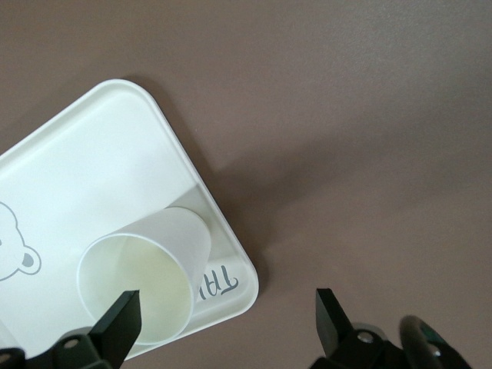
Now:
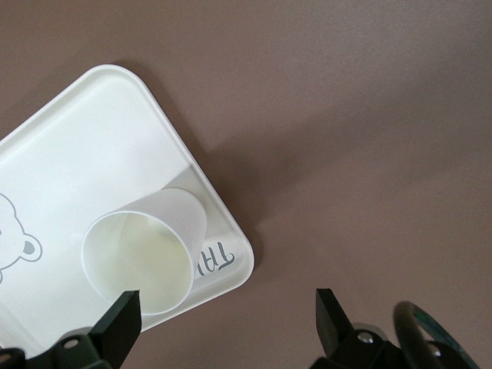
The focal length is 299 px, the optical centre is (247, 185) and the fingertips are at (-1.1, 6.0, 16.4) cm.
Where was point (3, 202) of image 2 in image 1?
[5, 212]
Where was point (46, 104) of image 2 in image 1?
[54, 117]
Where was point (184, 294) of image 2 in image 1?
[184, 324]
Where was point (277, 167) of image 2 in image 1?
[286, 188]
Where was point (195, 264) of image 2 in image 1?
[196, 292]
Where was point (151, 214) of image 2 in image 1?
[152, 237]
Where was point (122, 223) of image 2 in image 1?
[122, 244]
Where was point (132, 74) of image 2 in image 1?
[142, 90]
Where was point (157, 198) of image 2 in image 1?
[160, 219]
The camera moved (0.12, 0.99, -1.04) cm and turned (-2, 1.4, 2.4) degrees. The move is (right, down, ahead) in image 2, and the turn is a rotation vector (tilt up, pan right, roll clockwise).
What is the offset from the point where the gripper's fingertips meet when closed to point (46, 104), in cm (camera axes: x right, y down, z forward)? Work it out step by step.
Same point in image 1: (54, 117)
Lens distortion: small
Corrected for the turn = (54, 117) rotated by (2, -1.4, -2.4) degrees = (39, 113)
Parallax in y = 113 − 104 = 9 px, too small to triangulate
Depth by eye ≈ 24.3 cm
Right of the camera ≈ -16.6 cm
Down from the camera ≈ -6.7 cm
Offset = (right, down, depth) − fingertips = (-16.6, -6.7, 24.3) − (-1.1, 6.0, 16.4) = (-15.5, -12.7, 7.9) cm
Would the fingertips close on that exact spot? no
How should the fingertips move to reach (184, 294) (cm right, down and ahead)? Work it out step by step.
Same point in image 1: (184, 324)
Lens distortion: small
Corrected for the turn = (184, 324) rotated by (2, -1.4, -2.4) degrees = (183, 315)
Parallax in y = 315 − 294 = 21 px
Pixels from centre = 315 − 185 = 130 px
Depth = (focal length × move down − pixels from centre × move ahead) ÷ parallax = (299 × 0.99 − 130 × (-1.04)) ÷ 21 = (296.01 − (-135.2)) ÷ 21 = 431.21 ÷ 21 = 20.5 cm
Right of the camera = (x − centre x) × depth ÷ focal length = (184 − 247) × 20.5 ÷ 299 = -4.3 cm
Down from the camera = (y − centre y) × depth ÷ focal length = (294 − 185) × 20.5 ÷ 299 = 7.5 cm
Offset = (right, down, depth) − fingertips = (-4.3, 7.5, 20.5) − (-1.1, 6.0, 16.4) = (-3.2, 1.5, 4.1) cm
Would the fingertips close on that exact spot? no
